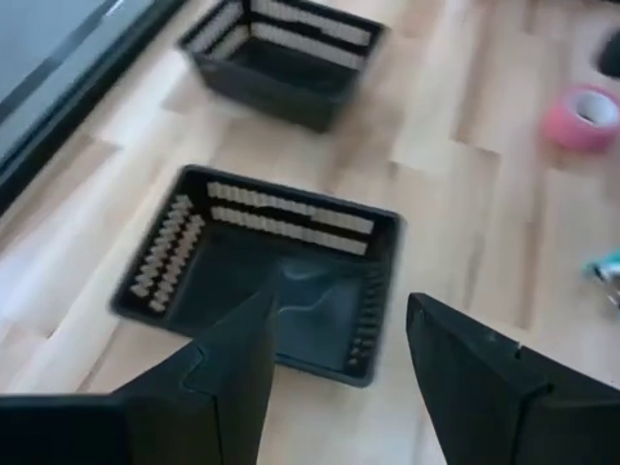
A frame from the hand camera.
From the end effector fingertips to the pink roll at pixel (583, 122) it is 35.4 centimeters.
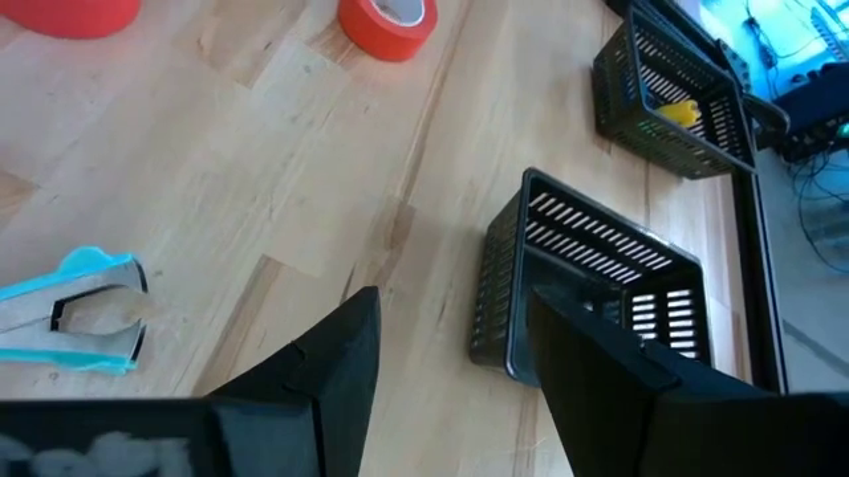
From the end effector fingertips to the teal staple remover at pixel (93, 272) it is 13.5 centimeters.
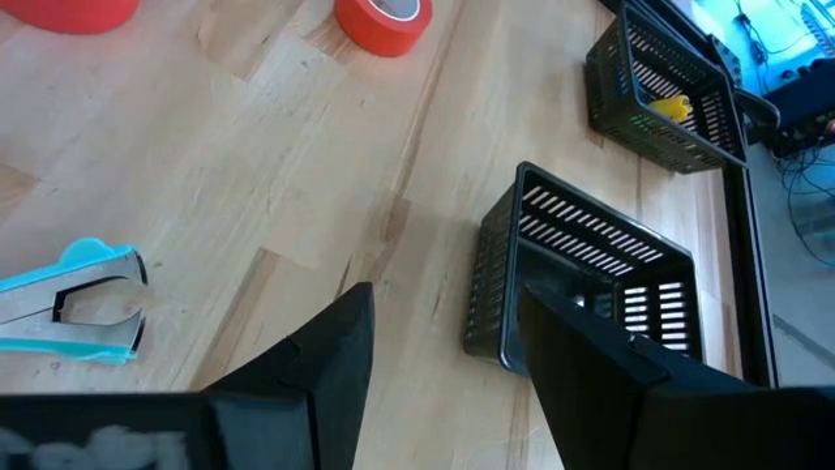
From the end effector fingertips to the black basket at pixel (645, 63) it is 41.4 centimeters.
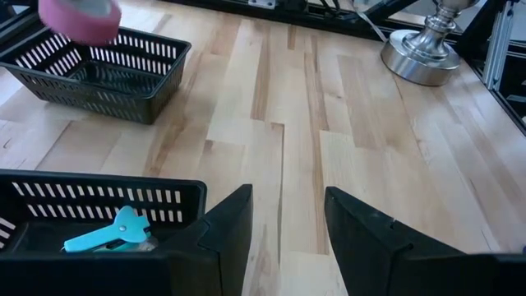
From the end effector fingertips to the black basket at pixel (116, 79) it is 31.8 centimeters.
